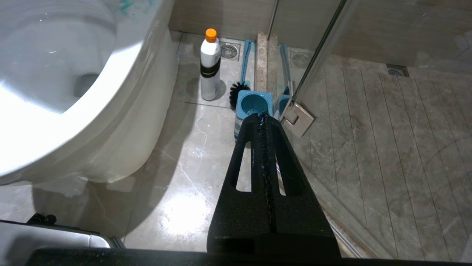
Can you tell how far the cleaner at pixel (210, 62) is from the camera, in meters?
0.724 m.

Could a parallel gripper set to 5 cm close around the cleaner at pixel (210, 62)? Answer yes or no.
No.

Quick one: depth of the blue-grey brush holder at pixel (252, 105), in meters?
0.731 m.

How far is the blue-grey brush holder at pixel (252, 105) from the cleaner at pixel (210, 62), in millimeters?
183 mm.

